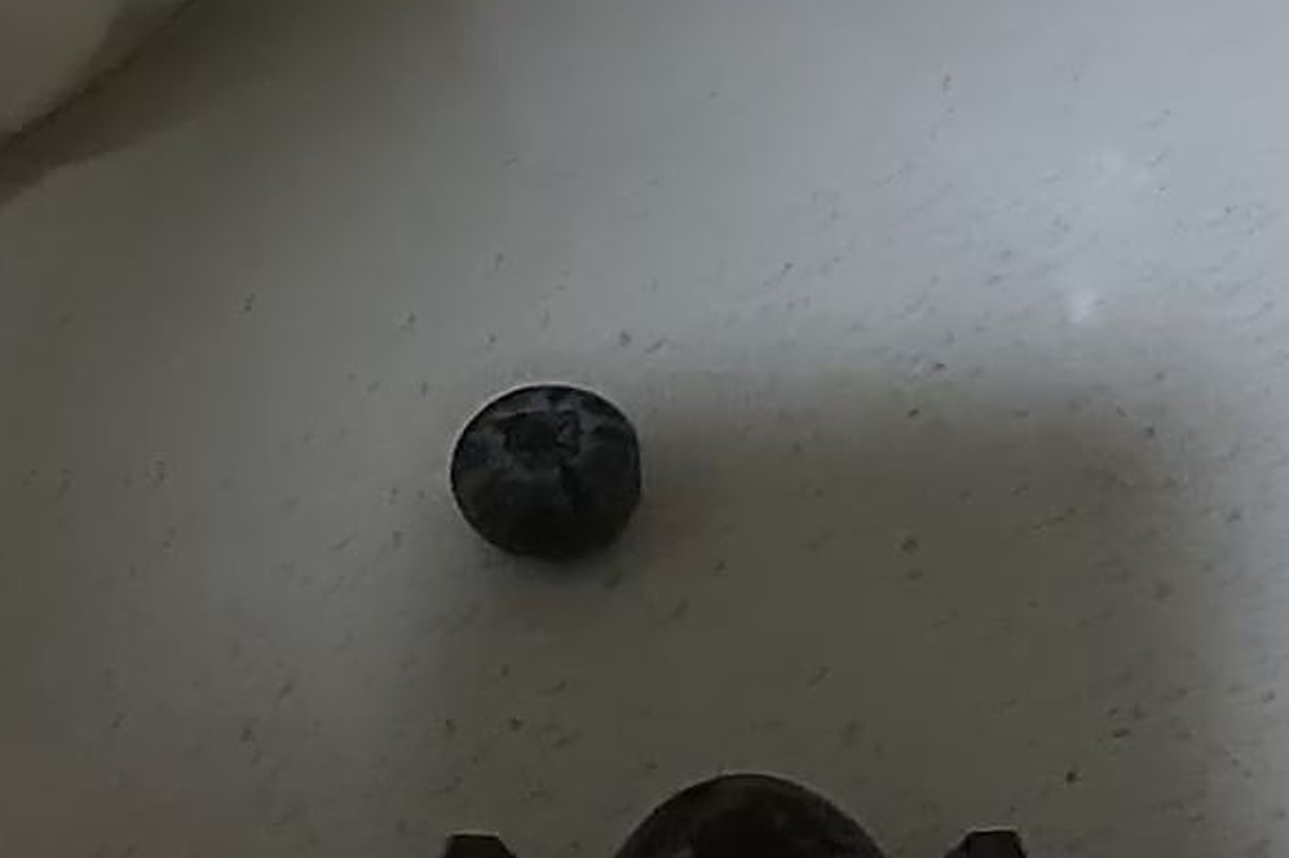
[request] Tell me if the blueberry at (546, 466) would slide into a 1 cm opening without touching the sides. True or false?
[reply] false
